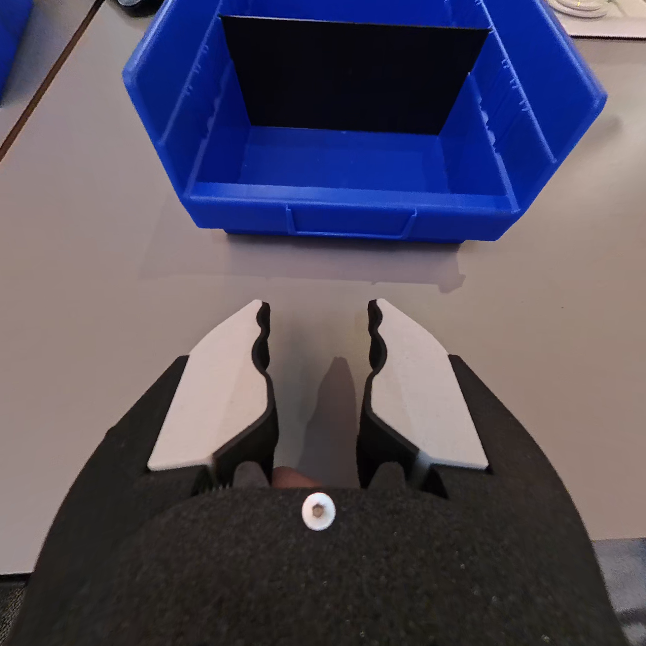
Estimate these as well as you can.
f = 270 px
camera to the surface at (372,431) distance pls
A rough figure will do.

That's 0.07 m.

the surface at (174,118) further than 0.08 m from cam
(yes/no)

yes

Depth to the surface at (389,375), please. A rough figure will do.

I'd estimate 0.08 m.

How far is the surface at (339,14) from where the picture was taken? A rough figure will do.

That's 0.28 m.

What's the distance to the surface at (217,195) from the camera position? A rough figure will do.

I'd say 0.16 m.

